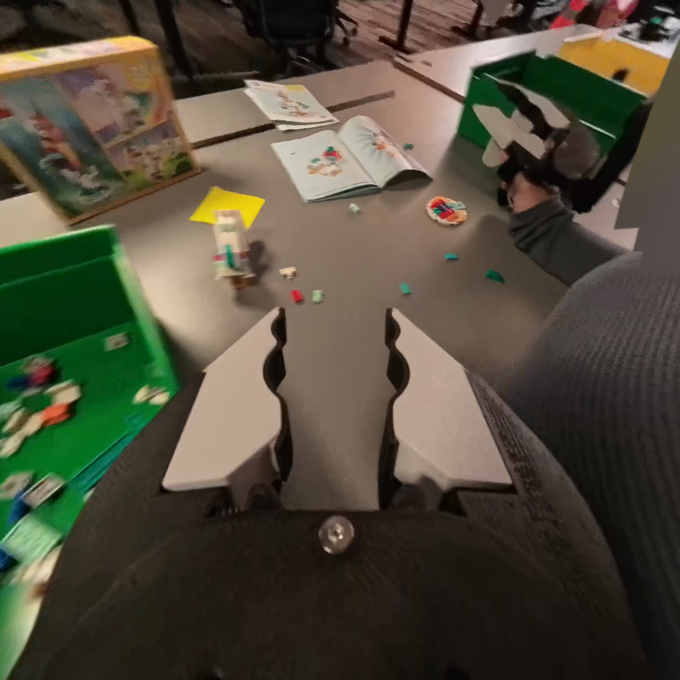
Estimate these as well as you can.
Let me check the distance from the surface at (669,674) to the surface at (453,536).

I'd say 5.4 inches.

Let me check the distance from the surface at (533,497) to the surface at (123,443).

I'd say 11.3 inches.

Let me check the distance from the surface at (477,14) to the surface at (605,470).

I'd say 201.9 inches.

I want to know how far the surface at (533,497) is from the camera.

2.4 inches from the camera.

Which has the larger distance to the camera, the surface at (605,470) or the surface at (477,14)?

It's the surface at (477,14).

Work out how far the surface at (536,673) is from the camera's viewpoint.

I'd say 1.5 inches.

Given the surface at (669,674) and the surface at (123,443), return the one farther from the camera.

The surface at (123,443) is deeper.

